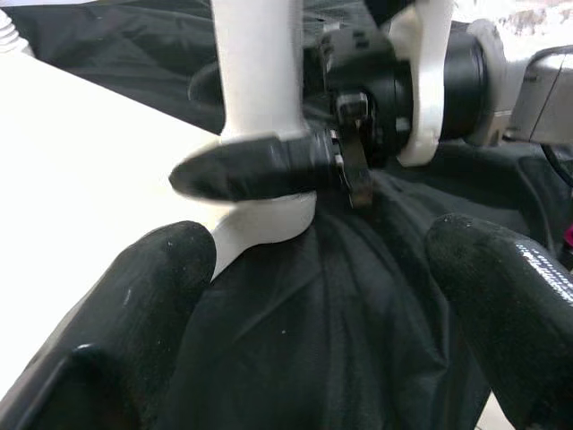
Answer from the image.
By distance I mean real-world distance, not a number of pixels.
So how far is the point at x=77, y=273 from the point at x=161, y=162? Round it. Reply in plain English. The 3D distance between the point at x=77, y=273 and the point at x=161, y=162 comes to 3 inches.
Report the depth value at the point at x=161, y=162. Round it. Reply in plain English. The camera is separated from the point at x=161, y=162 by 8 inches.
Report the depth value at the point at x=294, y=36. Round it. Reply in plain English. The depth of the point at x=294, y=36 is 6 inches.
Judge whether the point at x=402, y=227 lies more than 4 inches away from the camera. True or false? true
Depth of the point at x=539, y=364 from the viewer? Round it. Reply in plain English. The depth at the point at x=539, y=364 is 2 inches.
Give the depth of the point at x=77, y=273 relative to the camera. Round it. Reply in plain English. Relative to the camera, the point at x=77, y=273 sits at a depth of 6 inches.
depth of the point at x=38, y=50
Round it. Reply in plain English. From the lens, the point at x=38, y=50 is about 13 inches away.
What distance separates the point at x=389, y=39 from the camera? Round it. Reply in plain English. Along the camera's viewing axis, the point at x=389, y=39 is 6 inches out.
